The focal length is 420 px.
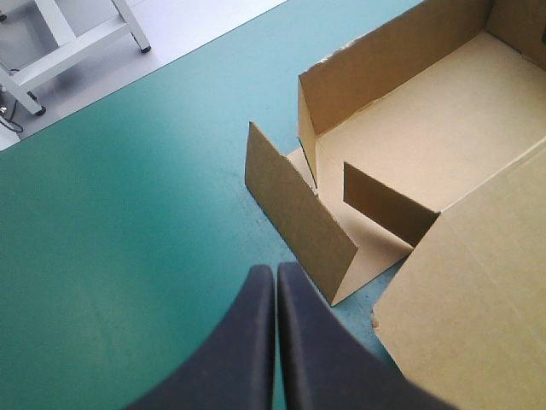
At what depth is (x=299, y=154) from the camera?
507 mm

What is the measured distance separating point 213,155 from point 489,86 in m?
0.337

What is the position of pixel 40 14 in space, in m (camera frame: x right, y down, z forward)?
(-1.049, -0.776, 1.956)

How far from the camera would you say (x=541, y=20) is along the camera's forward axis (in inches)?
18.16

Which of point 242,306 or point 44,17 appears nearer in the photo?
point 242,306

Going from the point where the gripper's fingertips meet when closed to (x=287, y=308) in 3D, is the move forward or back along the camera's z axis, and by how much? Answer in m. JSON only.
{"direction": "back", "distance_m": 0.028}

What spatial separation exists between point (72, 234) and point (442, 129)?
44.8cm

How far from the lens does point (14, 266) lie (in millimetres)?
496

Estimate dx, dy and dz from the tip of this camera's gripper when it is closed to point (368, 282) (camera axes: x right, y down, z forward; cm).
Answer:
(9.5, 6.4, 29.0)

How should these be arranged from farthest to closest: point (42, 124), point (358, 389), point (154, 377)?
1. point (42, 124)
2. point (154, 377)
3. point (358, 389)

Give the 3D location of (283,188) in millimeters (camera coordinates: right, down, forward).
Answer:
(14, 4, 409)

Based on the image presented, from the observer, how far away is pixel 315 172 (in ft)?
1.521

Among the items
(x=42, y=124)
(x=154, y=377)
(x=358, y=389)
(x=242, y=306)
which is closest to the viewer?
(x=358, y=389)

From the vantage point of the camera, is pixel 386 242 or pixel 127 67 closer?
pixel 386 242

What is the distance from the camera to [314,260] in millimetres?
405

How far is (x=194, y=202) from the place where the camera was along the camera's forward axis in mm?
499

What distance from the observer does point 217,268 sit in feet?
1.471

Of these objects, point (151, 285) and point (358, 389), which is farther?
point (151, 285)

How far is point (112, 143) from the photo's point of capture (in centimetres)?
57.5

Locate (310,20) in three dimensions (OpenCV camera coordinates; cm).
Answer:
(6.1, -24.8, 64.0)

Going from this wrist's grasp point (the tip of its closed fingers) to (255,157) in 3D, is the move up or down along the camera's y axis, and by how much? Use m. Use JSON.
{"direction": "up", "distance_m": 0.059}

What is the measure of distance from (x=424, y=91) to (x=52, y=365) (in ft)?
1.657

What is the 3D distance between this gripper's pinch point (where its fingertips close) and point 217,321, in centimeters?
32.0

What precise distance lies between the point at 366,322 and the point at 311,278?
0.218 feet

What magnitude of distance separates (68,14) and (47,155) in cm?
159.9

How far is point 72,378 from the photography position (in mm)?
414

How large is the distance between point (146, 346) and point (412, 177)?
1.067 feet
